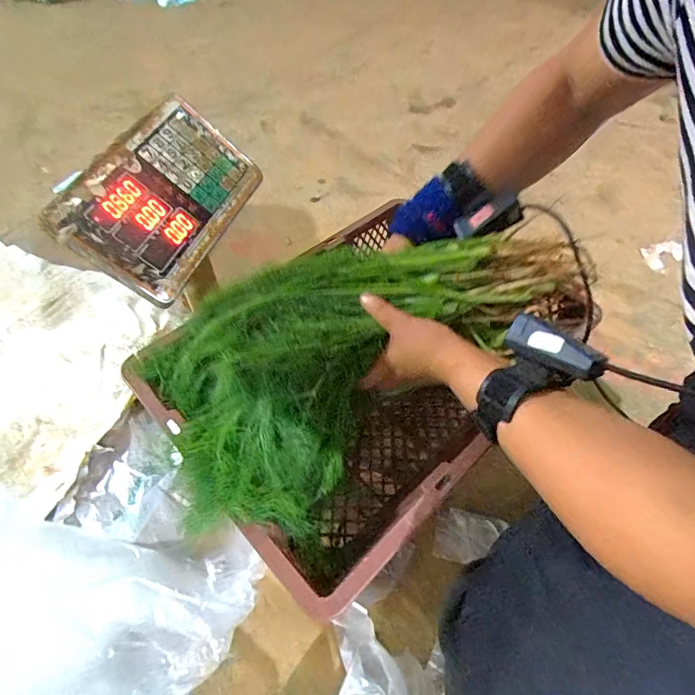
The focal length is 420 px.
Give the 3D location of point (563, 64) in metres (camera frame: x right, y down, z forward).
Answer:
(0.197, -0.259, 0.381)

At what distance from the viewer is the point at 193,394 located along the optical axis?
17.10 inches

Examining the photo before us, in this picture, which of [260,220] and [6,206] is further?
[6,206]

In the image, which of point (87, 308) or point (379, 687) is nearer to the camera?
point (379, 687)

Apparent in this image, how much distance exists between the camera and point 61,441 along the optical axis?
0.640 meters

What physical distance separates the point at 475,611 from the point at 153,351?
400mm

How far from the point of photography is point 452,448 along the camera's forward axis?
0.546 m

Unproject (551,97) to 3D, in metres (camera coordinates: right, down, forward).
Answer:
(0.190, -0.233, 0.389)

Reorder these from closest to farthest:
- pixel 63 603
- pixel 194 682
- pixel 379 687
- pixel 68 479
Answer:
1. pixel 194 682
2. pixel 379 687
3. pixel 63 603
4. pixel 68 479

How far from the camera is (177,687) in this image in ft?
1.284

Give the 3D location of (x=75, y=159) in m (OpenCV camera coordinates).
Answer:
(-0.799, -0.554, 1.224)

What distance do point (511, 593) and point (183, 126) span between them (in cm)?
59.2

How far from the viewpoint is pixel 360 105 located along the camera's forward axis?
4.844ft

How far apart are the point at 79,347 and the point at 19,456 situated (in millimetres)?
218

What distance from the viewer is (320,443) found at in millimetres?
426

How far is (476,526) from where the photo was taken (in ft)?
1.836

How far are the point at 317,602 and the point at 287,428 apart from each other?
0.477 feet

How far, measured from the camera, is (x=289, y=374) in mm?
390

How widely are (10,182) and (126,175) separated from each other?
0.845m

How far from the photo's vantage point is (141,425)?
2.125ft

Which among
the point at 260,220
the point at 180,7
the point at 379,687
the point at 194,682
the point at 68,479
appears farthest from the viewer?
the point at 180,7

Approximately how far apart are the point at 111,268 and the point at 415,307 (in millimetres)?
325

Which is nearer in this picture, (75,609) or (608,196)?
(75,609)
